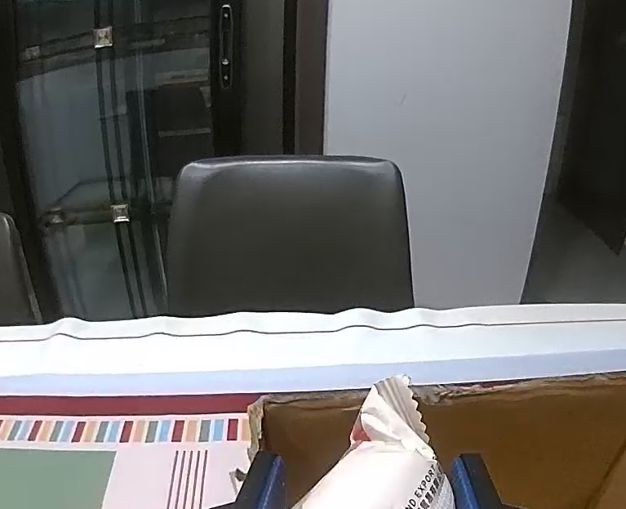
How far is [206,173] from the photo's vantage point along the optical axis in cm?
78.4

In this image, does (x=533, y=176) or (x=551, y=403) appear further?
(x=533, y=176)

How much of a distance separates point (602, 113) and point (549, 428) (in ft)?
10.162

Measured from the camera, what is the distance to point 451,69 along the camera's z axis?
1.122 meters

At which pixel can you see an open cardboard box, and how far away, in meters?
(610, 470), 0.267 meters

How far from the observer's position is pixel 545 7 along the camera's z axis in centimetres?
104.0

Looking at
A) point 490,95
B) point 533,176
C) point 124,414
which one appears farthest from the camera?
point 533,176

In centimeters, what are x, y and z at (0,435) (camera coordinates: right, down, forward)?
(-30.8, 15.7, 39.4)

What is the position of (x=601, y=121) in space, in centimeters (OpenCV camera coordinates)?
(174.9, -90.3, 269.8)

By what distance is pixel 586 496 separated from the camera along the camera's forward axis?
10.97 inches

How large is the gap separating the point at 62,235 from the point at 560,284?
2.070 metres

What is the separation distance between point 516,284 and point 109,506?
130.0cm

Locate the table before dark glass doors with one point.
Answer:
(88, 29)

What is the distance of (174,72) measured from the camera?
1234mm

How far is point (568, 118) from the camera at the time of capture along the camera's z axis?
3060 mm

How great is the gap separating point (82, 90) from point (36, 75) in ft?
0.534

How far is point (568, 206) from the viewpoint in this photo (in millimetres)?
3124

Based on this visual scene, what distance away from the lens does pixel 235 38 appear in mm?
1179

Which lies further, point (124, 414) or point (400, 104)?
point (400, 104)

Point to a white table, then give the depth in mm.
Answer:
(227, 335), 541 mm
